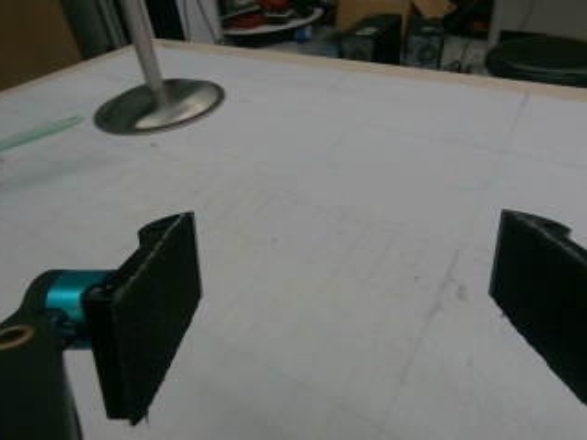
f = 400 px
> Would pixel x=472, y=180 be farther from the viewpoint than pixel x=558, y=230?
yes
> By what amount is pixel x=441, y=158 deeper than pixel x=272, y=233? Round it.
By about 5 cm.
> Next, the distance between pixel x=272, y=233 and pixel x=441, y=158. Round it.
Just about 16 cm.
